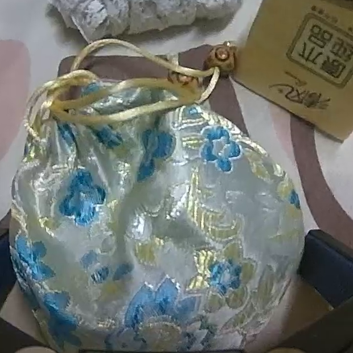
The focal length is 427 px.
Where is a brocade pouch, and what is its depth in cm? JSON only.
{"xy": [156, 221], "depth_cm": 11.7}
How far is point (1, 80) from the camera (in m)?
0.165
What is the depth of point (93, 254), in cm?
11.3
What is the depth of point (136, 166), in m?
0.123
